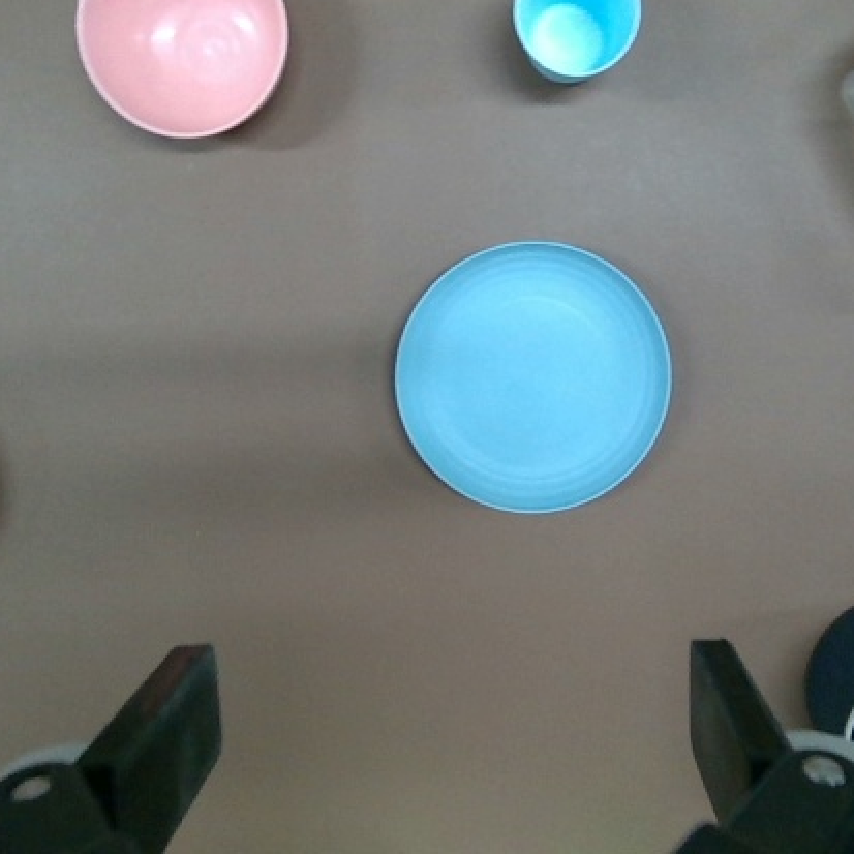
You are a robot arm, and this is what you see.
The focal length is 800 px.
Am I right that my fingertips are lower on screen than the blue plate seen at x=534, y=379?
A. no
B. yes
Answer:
B
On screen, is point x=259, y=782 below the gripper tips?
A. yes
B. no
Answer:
A
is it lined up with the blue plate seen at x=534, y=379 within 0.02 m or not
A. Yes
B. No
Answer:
B
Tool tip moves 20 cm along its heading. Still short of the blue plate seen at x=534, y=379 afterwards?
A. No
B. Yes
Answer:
B
